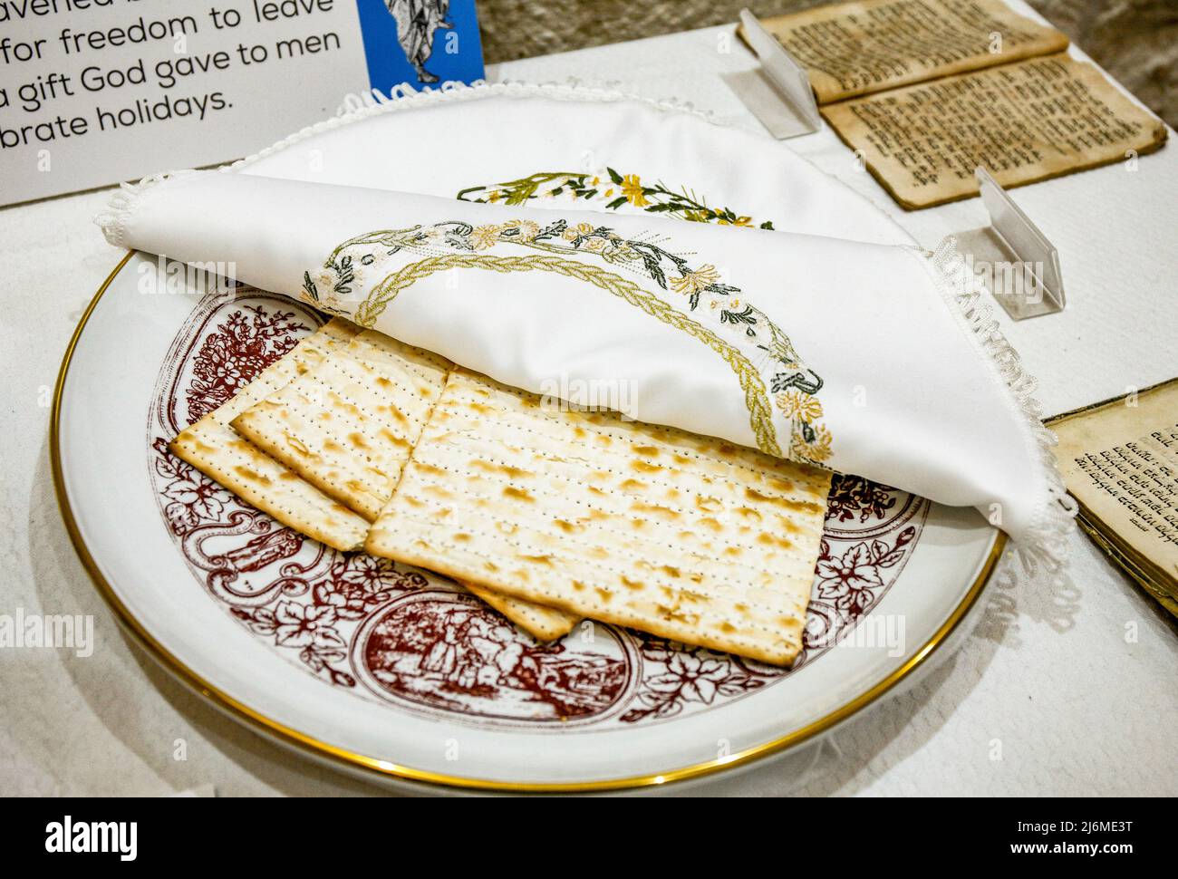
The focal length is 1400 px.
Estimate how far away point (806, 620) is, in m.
0.540
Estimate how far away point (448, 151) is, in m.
0.710
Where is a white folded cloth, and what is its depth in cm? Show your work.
Location: (659, 321)
Endpoints: (121, 193), (1047, 434)
Size in pixels = √((1047 − 121)² + (434 − 193)²) = 957 px
True size ≈ 40.2 cm
Distance from the camera = focal length × true size ÷ size in pixels = 1400 × 40.2 ÷ 957 = 58.8 cm
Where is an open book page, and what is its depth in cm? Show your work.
Location: (994, 130)
Endpoints: (846, 141), (1159, 120)
Size in pixels = √((1159 − 846)² + (141 − 120)²) = 314 px
True size ≈ 18.3 cm
Distance from the camera = focal length × true size ÷ size in pixels = 1400 × 18.3 ÷ 314 = 81.6 cm
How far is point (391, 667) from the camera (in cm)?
52.4
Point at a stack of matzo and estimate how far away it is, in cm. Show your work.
Location: (526, 495)
Endpoints: (219, 410), (808, 575)
Size in pixels = √((808 − 219)² + (575 − 410)²) = 612 px
True size ≈ 24.7 cm
Distance from the camera = focal length × true size ÷ size in pixels = 1400 × 24.7 ÷ 612 = 56.5 cm
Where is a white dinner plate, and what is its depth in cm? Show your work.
Location: (419, 627)
Endpoints: (51, 443), (977, 592)
Size in pixels = √((977 − 51)² + (592 − 443)²) = 938 px
True size ≈ 36.3 cm
Distance from the camera = focal length × true size ÷ size in pixels = 1400 × 36.3 ÷ 938 = 54.2 cm
